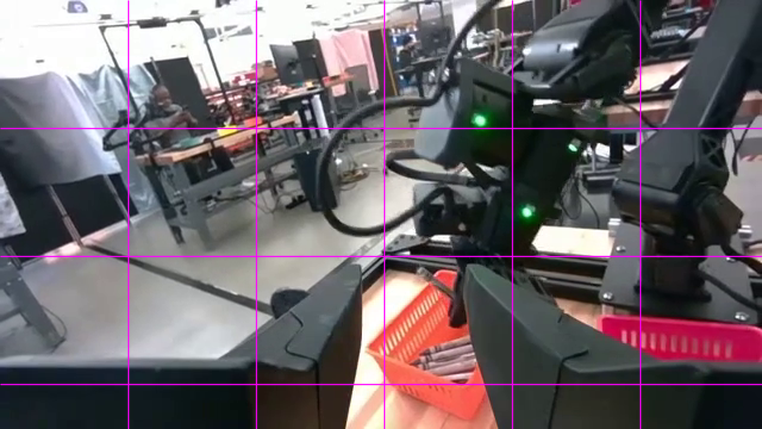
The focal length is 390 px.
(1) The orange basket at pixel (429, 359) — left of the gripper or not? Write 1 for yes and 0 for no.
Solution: 0
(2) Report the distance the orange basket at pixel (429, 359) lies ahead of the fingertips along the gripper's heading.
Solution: ~23.5 centimetres
